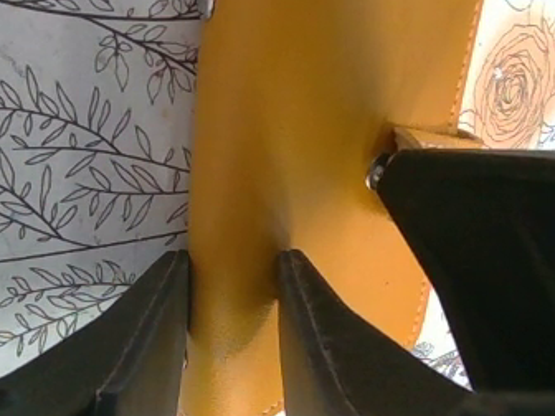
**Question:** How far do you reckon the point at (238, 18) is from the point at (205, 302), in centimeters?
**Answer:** 5.7 centimeters

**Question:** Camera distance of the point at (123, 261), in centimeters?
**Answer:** 14.3 centimeters

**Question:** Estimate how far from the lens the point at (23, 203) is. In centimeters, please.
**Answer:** 12.5 centimeters

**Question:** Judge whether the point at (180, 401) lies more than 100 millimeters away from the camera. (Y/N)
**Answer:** Y

